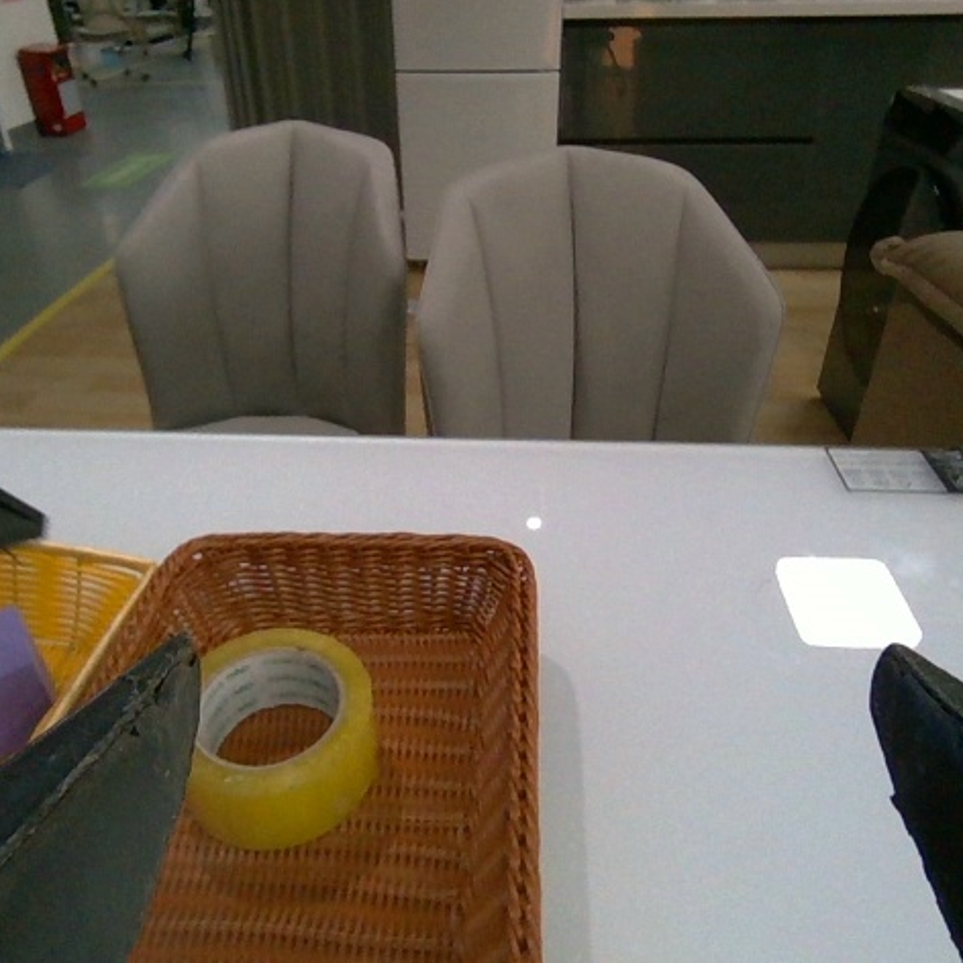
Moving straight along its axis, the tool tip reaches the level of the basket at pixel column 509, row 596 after 33 cm.
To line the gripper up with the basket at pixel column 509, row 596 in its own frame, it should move 2 cm right and 25 cm down.
